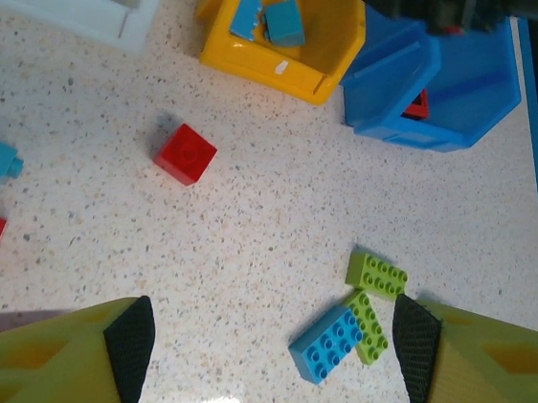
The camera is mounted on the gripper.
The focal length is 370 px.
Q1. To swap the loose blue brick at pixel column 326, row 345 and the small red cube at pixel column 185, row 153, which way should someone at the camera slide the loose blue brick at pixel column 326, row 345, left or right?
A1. left

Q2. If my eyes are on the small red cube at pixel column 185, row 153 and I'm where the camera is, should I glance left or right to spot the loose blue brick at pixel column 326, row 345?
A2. right

